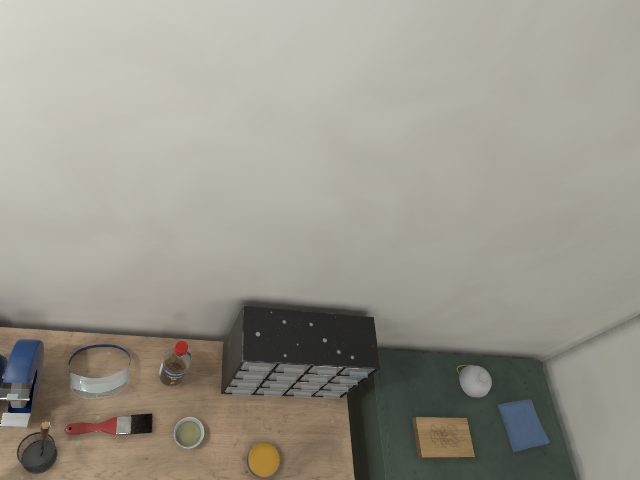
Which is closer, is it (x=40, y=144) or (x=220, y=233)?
(x=40, y=144)

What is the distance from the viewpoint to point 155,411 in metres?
1.464

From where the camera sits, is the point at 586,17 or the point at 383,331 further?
the point at 383,331

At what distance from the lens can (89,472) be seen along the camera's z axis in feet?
4.369

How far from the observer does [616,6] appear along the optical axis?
2.345 ft

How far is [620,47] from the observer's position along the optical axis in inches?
30.51

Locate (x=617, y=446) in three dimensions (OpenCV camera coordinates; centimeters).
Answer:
(101.1, 70.2, 172.6)

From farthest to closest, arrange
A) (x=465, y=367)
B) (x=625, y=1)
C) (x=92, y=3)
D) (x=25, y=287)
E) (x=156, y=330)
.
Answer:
(x=465, y=367) > (x=156, y=330) > (x=25, y=287) > (x=625, y=1) > (x=92, y=3)

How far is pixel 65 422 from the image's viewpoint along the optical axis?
1373mm

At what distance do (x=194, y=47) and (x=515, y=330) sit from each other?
147.2 cm

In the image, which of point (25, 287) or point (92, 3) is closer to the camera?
point (92, 3)

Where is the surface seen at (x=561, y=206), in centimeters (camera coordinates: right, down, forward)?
(53.8, -7.5, 113.2)

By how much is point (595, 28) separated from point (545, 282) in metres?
0.869

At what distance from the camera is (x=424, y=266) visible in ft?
4.359

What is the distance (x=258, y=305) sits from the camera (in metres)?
1.464

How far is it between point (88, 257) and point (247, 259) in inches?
14.48

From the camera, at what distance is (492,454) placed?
1736 millimetres

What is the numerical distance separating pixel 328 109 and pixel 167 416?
1.061m

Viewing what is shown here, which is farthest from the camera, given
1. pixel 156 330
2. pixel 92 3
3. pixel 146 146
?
pixel 156 330

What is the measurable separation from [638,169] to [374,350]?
0.803 meters

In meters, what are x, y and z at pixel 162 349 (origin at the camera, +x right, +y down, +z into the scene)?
(-0.485, 0.337, 1.563)

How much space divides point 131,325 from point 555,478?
4.992 ft

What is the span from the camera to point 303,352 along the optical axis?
1.389m
